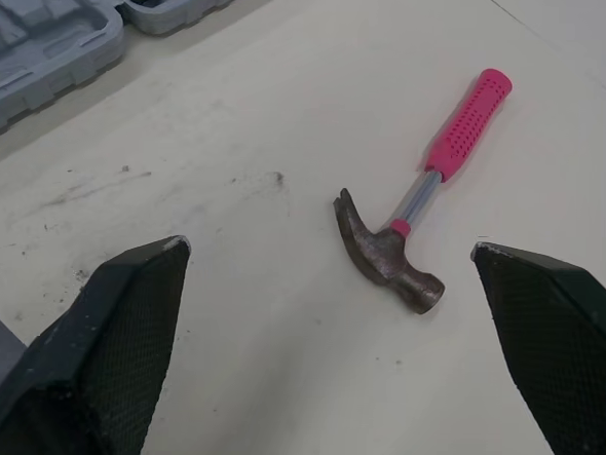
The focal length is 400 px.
**Give me the range from the camera to the hammer at <426, 191>. I need it in mm.**
226mm.

**What's the camera's distance to the spot at <87, 27> in mm?**
221mm.

**How far from the camera would you say the spot at <326, 149> is in mm?**
232mm.

**Distance, the spot at <151, 105> to the hammer at <426, 191> in mm?**
159mm.

**distance from the spot at <326, 149> to the spot at <379, 344> in mm?**
110mm.

